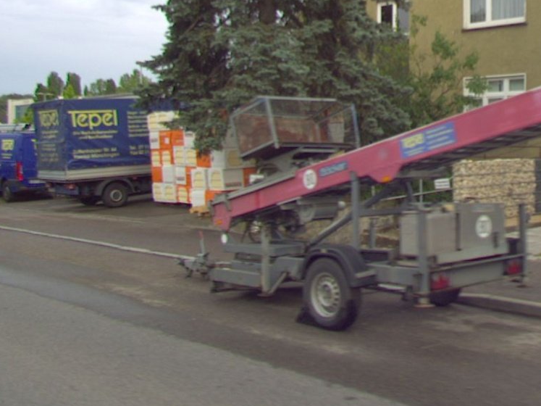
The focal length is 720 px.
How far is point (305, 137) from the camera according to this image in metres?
8.57

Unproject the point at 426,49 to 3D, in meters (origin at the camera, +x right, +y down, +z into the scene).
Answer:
(4.94, -4.75, 22.41)

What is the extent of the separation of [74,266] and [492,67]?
44.8ft

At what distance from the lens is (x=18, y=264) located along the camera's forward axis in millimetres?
12082

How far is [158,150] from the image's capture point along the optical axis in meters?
21.0

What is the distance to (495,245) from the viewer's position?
6247mm

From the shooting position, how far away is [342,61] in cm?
1431

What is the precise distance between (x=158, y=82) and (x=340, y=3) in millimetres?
4083

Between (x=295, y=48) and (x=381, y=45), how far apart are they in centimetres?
183

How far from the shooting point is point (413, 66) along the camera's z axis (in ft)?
67.0

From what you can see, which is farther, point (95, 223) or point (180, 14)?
point (95, 223)

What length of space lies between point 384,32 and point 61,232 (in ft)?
26.9

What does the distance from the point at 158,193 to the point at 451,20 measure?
1001 cm

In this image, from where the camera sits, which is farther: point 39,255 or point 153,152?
point 153,152

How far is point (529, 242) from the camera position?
21.3 ft

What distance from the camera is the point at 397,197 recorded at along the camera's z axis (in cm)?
696

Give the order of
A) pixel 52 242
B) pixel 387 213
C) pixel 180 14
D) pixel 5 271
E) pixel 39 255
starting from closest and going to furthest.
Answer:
pixel 387 213 < pixel 5 271 < pixel 39 255 < pixel 180 14 < pixel 52 242

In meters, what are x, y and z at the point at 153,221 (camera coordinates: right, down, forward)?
(-2.72, 0.39, 18.66)

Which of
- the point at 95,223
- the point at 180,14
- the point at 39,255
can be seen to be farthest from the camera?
the point at 95,223

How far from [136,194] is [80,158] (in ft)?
6.76

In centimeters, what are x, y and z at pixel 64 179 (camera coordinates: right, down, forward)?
(-534, -68, 2098)

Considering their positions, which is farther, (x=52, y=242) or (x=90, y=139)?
(x=90, y=139)

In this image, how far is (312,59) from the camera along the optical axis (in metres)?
14.4
